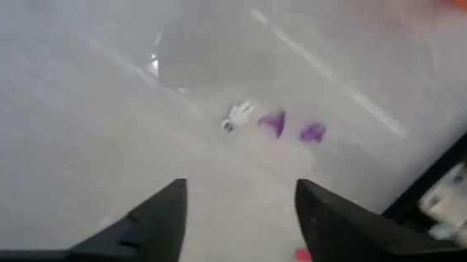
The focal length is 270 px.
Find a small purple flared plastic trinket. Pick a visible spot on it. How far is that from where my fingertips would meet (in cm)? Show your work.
Where the fingertips would meet: pixel (248, 195), depth ~ 10.9 cm
Small purple flared plastic trinket: pixel (272, 120), depth ~ 24.6 cm
Forward = object depth - fingertip depth = 24.6 - 10.9 = 13.7 cm
Right of the fingertips ~ 3.5 cm
Down from the fingertips ~ -4.4 cm
Straight-line distance = sqrt(forward**2 + right**2 + down**2) = sqrt(13.7**2 + 3.5**2 + (-4.4)**2) = 14.8 cm
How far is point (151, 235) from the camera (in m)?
0.064
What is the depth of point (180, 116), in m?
0.241
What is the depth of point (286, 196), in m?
0.278
